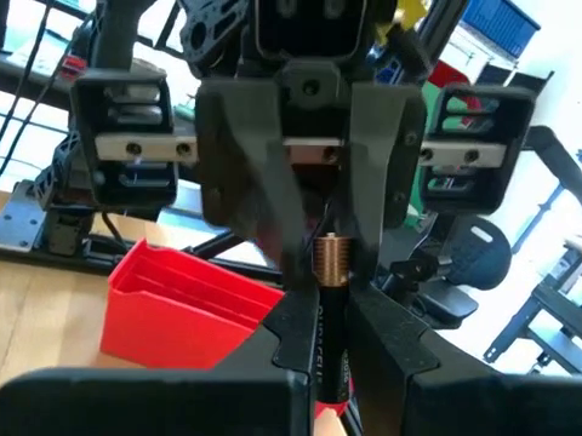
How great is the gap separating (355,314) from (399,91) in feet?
0.303

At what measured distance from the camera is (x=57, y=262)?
1.643 feet

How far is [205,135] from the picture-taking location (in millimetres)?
142

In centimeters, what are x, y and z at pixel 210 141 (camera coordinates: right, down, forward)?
(-2.9, -2.8, 14.3)

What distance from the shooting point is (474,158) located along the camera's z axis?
16.9 cm

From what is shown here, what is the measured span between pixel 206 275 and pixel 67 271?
0.626 feet

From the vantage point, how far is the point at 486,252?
1.421m

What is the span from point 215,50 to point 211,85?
0.424ft

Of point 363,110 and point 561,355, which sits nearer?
point 363,110

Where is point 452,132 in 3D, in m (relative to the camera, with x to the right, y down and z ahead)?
(0.070, -0.037, 0.172)

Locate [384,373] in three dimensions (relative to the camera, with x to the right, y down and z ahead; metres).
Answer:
(0.016, 0.027, 0.067)

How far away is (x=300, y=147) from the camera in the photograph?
0.161 m

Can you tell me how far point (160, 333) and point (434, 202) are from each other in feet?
1.082

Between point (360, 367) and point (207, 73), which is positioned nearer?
point (360, 367)

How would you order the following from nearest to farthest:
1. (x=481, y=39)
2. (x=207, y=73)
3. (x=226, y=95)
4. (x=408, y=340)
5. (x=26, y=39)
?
(x=408, y=340)
(x=226, y=95)
(x=207, y=73)
(x=26, y=39)
(x=481, y=39)

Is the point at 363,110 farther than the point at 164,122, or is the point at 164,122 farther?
the point at 164,122

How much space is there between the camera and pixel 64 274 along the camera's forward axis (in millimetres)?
500

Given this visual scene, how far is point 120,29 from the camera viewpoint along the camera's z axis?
434 millimetres

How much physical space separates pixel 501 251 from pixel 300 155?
1.465 metres

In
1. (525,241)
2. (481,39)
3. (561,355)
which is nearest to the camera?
(561,355)

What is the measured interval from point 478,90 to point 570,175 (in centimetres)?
49.0

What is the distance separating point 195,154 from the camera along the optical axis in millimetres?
155

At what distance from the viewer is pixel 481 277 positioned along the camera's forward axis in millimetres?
1409
